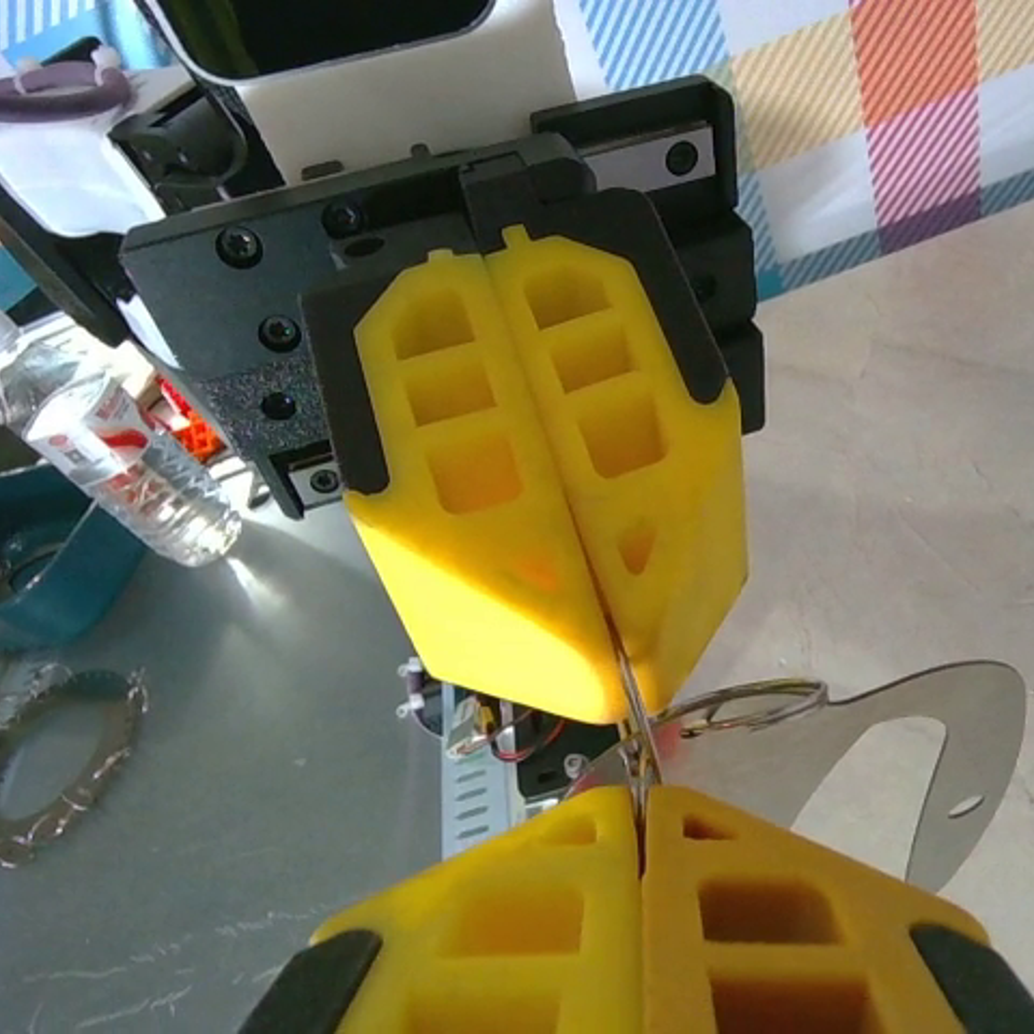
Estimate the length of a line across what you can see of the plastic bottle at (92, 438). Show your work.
Real size ~ 6.8 cm
Edges: (63, 472), (127, 399)
Size in pixels = sqrt((127 - 63)**2 + (472 - 399)**2) = 97 px
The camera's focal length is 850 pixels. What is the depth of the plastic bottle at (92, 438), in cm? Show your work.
Distance from the camera = focal length * real size / size in pixels = 850 * 6.8 / 97 = 59.6 cm
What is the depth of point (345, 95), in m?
0.135
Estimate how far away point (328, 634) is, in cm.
58.4
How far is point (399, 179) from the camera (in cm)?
13.0
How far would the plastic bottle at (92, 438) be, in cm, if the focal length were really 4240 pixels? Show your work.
Distance from the camera = focal length * real size / size in pixels = 4240 * 6.8 / 97 = 297.2 cm
